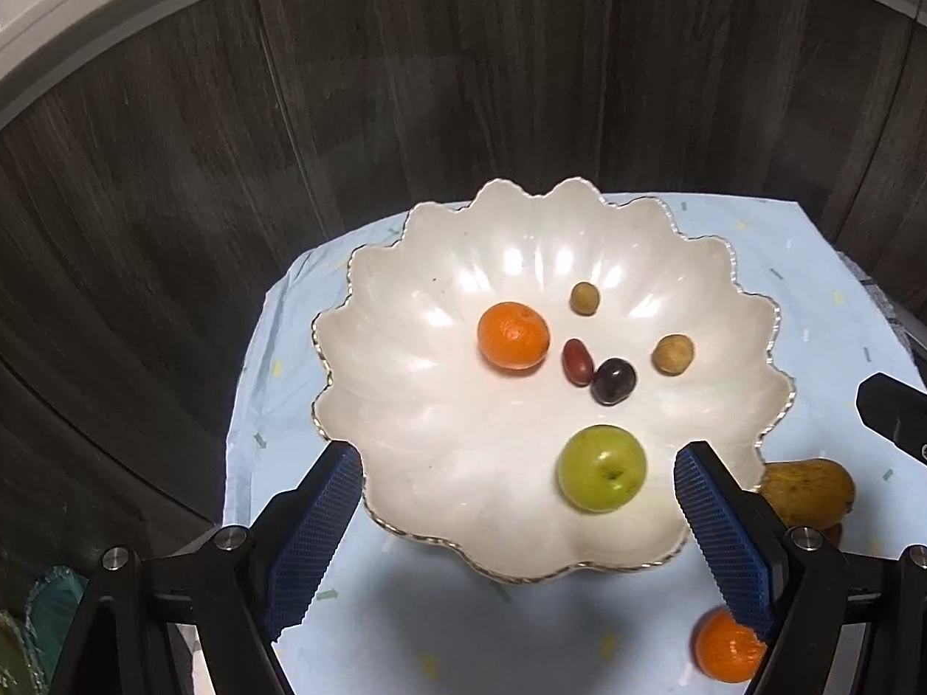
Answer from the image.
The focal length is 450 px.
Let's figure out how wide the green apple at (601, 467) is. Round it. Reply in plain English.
Measured across, the green apple at (601, 467) comes to 5 cm.

